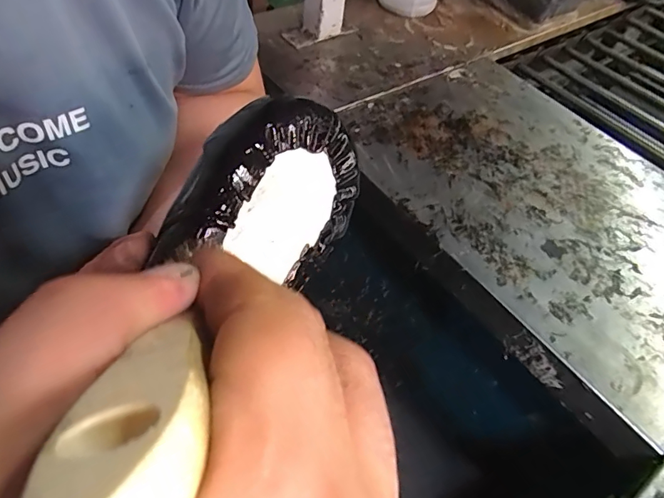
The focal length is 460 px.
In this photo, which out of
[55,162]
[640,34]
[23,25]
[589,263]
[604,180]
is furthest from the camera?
[640,34]

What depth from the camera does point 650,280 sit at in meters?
0.438

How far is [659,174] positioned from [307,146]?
520 millimetres

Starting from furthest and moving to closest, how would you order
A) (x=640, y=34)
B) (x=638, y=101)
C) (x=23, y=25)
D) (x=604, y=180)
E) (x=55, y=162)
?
1. (x=640, y=34)
2. (x=638, y=101)
3. (x=604, y=180)
4. (x=55, y=162)
5. (x=23, y=25)

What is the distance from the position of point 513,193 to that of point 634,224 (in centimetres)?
12.0

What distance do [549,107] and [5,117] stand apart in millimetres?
593

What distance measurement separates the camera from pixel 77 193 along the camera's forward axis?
0.250 m

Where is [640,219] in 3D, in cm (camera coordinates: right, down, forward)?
(30.9, -3.0, 48.4)

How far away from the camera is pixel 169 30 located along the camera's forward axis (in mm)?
258

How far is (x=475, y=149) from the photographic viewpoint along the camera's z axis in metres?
0.522

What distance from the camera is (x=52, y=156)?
0.229 meters

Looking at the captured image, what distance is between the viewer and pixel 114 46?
0.231m

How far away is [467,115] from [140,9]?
42.5 centimetres

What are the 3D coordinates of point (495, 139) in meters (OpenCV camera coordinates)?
(0.187, -0.127, 0.542)

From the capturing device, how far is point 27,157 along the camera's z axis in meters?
0.221

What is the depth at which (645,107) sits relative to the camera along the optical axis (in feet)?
2.517

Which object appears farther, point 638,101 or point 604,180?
point 638,101

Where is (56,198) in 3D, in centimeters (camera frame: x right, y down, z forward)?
(-15.4, -2.8, 24.6)

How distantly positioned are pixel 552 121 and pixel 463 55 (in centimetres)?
16.0

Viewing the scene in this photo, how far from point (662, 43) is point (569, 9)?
0.262 meters

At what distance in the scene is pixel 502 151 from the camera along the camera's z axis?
1.732ft

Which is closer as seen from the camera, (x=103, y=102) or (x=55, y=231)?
(x=103, y=102)

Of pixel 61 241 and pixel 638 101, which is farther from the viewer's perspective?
pixel 638 101
